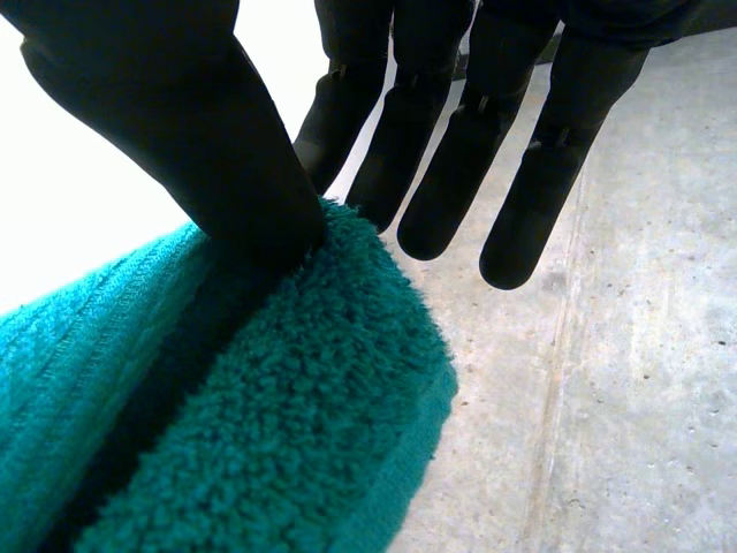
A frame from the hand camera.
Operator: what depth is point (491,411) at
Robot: Around 73.1 cm
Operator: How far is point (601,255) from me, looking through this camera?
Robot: Around 82.4 cm
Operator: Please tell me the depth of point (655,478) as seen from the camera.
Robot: Around 58.6 cm
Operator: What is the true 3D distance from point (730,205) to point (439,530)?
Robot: Around 72.4 cm
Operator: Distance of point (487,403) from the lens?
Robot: Around 74.2 cm
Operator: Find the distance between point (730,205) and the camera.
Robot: Around 77.2 cm
